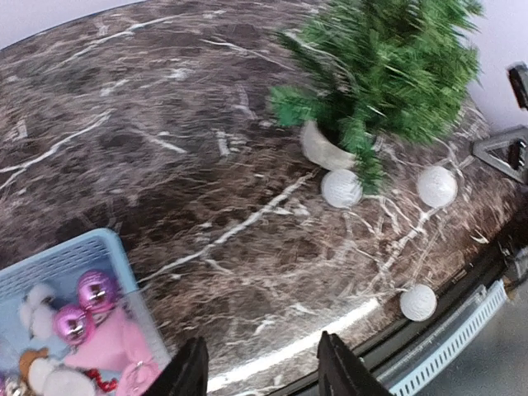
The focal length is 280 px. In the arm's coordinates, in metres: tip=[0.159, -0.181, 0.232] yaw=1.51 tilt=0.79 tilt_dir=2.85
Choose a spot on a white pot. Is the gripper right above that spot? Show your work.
White pot: pixel (319, 152)
Where the gripper would land: (218, 313)
Error right in the image: about 0.118 m
Error up in the image: about 0.194 m
Image right, in the arm's axes = (cos(yaw), sin(yaw)) = (cos(1.51), sin(1.51)) = (0.061, 0.998)
Image up, in the arm's axes = (-sin(yaw), cos(yaw)) = (-0.998, 0.061)
Move = error right * image right + error up * image up = 0.118 * (0.061, 0.998) + 0.194 * (-0.998, 0.061) = (-0.186, 0.130) m
Goal = tip + move = (0.159, -0.181) + (-0.186, 0.130) = (-0.027, -0.051) m
Distance to move = sqrt((-0.186)^2 + 0.130^2) = 0.227 m
Lined up (within 0.02 m)? 0.227 >= 0.02, so no
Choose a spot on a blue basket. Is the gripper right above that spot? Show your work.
Blue basket: pixel (61, 264)
Where the gripper would land: (218, 313)
Error right in the image: about -0.174 m
Error up in the image: about 0.040 m
Image right, in the arm's axes = (cos(yaw), sin(yaw)) = (cos(1.51), sin(1.51)) = (0.061, 0.998)
Image up, in the arm's axes = (-sin(yaw), cos(yaw)) = (-0.998, 0.061)
Move = error right * image right + error up * image up = -0.174 * (0.061, 0.998) + 0.040 * (-0.998, 0.061) = (-0.051, -0.171) m
Goal = tip + move = (0.159, -0.181) + (-0.051, -0.171) = (0.108, -0.352) m
Distance to move = sqrt((-0.051)^2 + (-0.171)^2) = 0.178 m
Lined up (within 0.02 m)? 0.178 >= 0.02, so no
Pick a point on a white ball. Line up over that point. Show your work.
White ball: pixel (418, 300)
Where the gripper would land: (218, 313)
Error right in the image: about 0.253 m
Error up in the image: about -0.003 m
Image right, in the arm's axes = (cos(yaw), sin(yaw)) = (cos(1.51), sin(1.51)) = (0.061, 0.998)
Image up, in the arm's axes = (-sin(yaw), cos(yaw)) = (-0.998, 0.061)
Move = error right * image right + error up * image up = 0.253 * (0.061, 0.998) + (-0.003) * (-0.998, 0.061) = (0.018, 0.252) m
Goal = tip + move = (0.159, -0.181) + (0.018, 0.252) = (0.177, 0.071) m
Distance to move = sqrt(0.018^2 + 0.252^2) = 0.253 m
Already lined up (within 0.02 m)? 0.253 >= 0.02, so no
